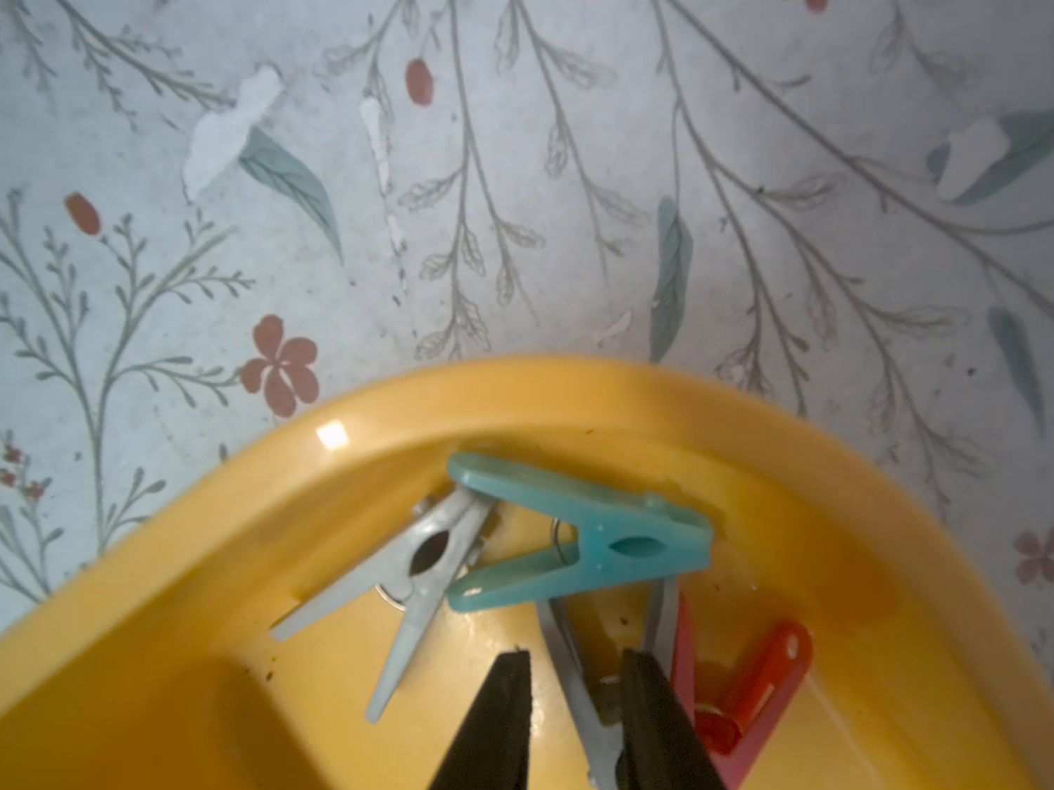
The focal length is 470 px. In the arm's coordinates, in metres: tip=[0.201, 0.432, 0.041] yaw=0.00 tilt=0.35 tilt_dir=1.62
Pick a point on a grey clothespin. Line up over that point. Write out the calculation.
Grey clothespin: at (594, 732)
Spot straight below the gripper: (577, 665)
Gap right in the image: about 0.003 m
Gap up in the image: about -0.013 m
Image right, in the arm's axes = (cos(yaw), sin(yaw)) = (cos(0.00), sin(0.00)) = (1.000, 0.000)
Image up, in the arm's axes = (-sin(yaw), cos(yaw)) = (0.000, 1.000)
Move = gap right * image right + gap up * image up = 0.003 * (1.000, 0.000) + (-0.013) * (0.000, 1.000) = (0.003, -0.013) m
New position = tip + move = (0.201, 0.432) + (0.003, -0.013) = (0.204, 0.419) m
Length of the move = sqrt(0.003^2 + (-0.013)^2) = 0.013 m
Already lined up (within 0.02 m)? 0.013 < 0.02, so yes
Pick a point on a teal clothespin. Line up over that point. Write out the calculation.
Teal clothespin: at (592, 546)
Spot straight below the gripper: (577, 665)
Gap right in the image: about 0.003 m
Gap up in the image: about 0.026 m
Image right, in the arm's axes = (cos(yaw), sin(yaw)) = (cos(0.00), sin(0.00)) = (1.000, 0.000)
Image up, in the arm's axes = (-sin(yaw), cos(yaw)) = (0.000, 1.000)
Move = gap right * image right + gap up * image up = 0.003 * (1.000, 0.000) + 0.026 * (0.000, 1.000) = (0.003, 0.026) m
New position = tip + move = (0.201, 0.432) + (0.003, 0.026) = (0.204, 0.458) m
Length of the move = sqrt(0.003^2 + 0.026^2) = 0.026 m
Already lined up (within 0.02 m)? 0.026 >= 0.02, so no
